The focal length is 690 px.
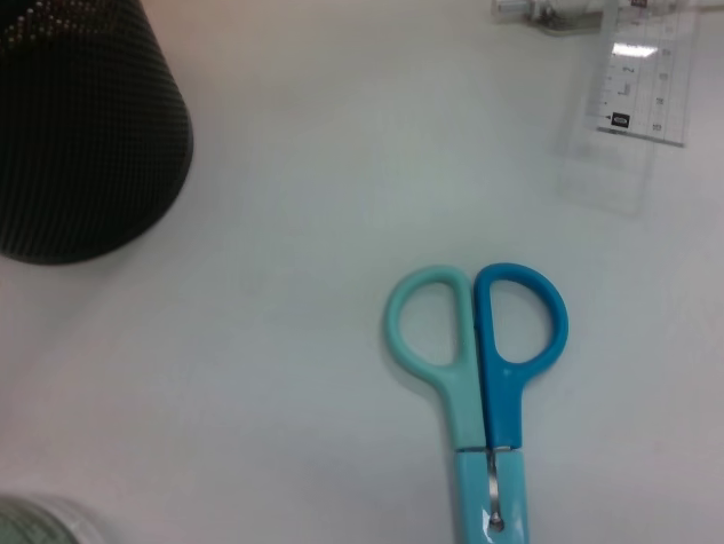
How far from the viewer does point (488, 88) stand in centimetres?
23.7

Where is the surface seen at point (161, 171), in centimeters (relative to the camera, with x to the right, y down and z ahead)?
(-6.0, -3.0, 20.8)

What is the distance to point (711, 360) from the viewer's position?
8.12 inches

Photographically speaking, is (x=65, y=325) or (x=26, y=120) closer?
(x=26, y=120)

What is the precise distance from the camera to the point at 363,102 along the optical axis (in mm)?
235

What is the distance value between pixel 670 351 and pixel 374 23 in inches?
5.71

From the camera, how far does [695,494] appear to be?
7.63 inches

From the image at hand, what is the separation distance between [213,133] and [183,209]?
0.028 meters

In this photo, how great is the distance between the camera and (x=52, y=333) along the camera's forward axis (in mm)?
208

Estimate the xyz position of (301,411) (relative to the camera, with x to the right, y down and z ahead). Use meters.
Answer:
(-0.017, 0.040, 0.201)

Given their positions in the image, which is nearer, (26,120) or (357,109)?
(26,120)

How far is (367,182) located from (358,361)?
0.193 ft

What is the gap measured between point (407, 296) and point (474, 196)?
4.0cm

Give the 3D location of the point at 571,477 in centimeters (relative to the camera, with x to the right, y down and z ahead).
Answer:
(5.8, 5.7, 19.5)

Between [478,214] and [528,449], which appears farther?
[478,214]

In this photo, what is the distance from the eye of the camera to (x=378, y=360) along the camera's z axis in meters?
0.206

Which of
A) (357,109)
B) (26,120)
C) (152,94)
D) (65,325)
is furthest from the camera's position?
(357,109)

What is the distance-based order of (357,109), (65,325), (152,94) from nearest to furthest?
(152,94)
(65,325)
(357,109)

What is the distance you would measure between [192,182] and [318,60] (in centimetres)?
6.1

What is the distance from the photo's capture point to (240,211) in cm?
22.2

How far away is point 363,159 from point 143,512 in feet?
0.408

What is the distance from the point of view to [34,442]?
198 mm

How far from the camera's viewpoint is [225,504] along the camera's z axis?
0.632 ft
